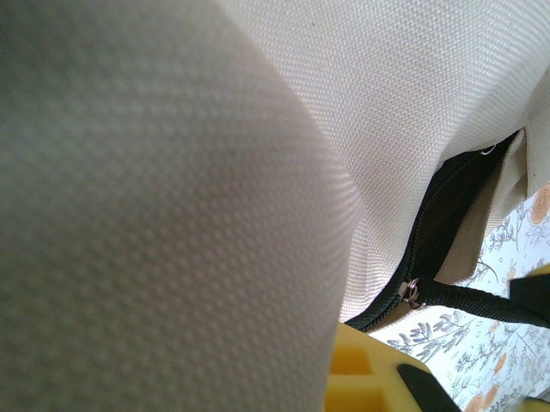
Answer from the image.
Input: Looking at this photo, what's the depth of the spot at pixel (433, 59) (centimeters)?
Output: The camera is 8.5 cm from the spot at pixel (433, 59).
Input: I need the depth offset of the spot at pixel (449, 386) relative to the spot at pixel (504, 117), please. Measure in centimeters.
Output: That's about 13.8 cm.
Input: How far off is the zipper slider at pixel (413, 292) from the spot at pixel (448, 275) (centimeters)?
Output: The distance is about 1.9 cm.
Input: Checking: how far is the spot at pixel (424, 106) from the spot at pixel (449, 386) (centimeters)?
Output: Close to 25.5 cm.
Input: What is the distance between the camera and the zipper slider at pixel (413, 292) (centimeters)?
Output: About 11.9 cm from the camera.
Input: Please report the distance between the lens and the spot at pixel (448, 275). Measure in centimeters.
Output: Its depth is about 12.7 cm.
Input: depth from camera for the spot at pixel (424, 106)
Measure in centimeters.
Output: It's about 9.4 cm away.
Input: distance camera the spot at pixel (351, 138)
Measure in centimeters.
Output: The spot at pixel (351, 138) sits about 9.0 cm away.
